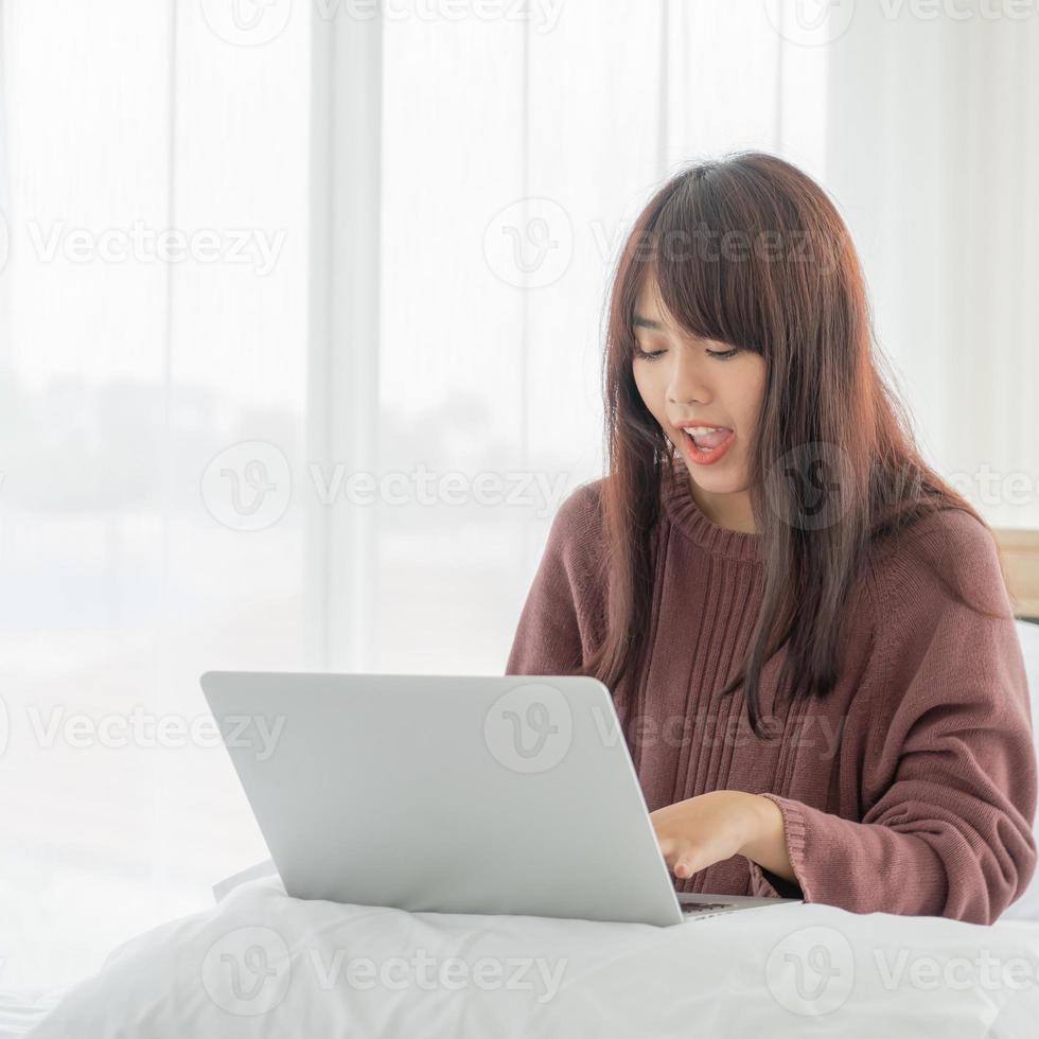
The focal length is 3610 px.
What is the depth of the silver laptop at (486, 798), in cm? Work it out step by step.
Edge pixels: (201, 679), (768, 901)
Real size ≈ 38.5 cm
Size in pixels = sqrt((768 - 201)^2 + (901 - 679)^2) = 609 px
Depth = focal length * real size / size in pixels = 3610 * 38.5 / 609 = 228.2 cm
